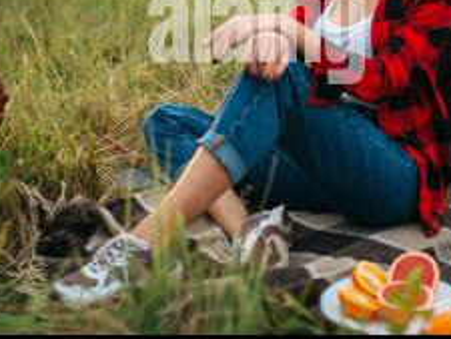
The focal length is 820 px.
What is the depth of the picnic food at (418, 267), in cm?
241.0
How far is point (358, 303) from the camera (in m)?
2.24
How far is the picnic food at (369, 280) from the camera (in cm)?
233.8
